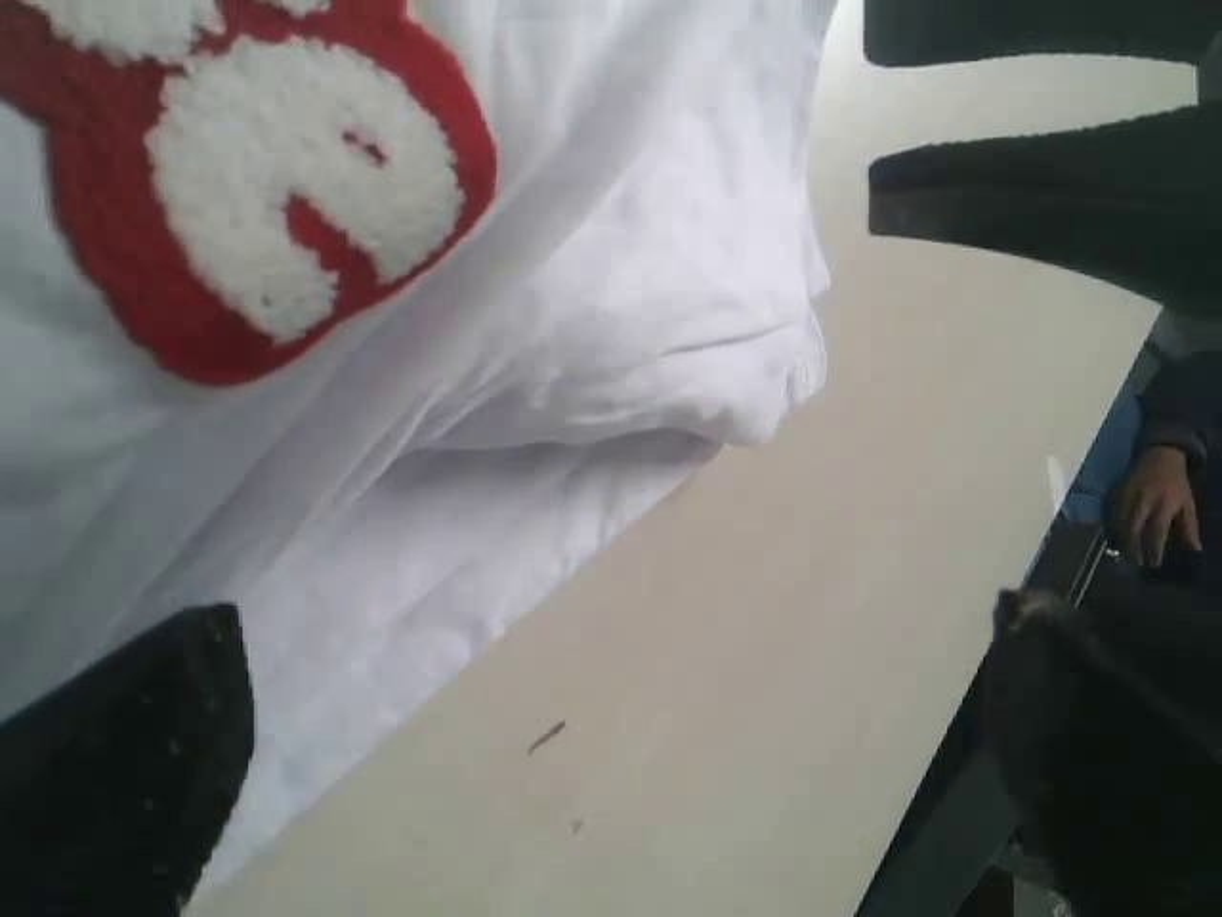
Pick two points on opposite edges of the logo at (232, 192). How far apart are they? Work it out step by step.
True size ≈ 6.8 cm
Edge pixels: (50, 192), (493, 192)
Size in the image = 493 - 50 = 443 px
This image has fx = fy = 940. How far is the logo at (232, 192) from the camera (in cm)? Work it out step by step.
Depth = focal length × true size / size in the image = 940 × 6.8 / 443 = 14.4 cm
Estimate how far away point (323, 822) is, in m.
0.205
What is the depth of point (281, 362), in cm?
14.2
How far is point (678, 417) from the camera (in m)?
0.234
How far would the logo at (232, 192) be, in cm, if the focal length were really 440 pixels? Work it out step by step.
Depth = focal length × true size / size in the image = 440 × 6.8 / 443 = 6.8 cm
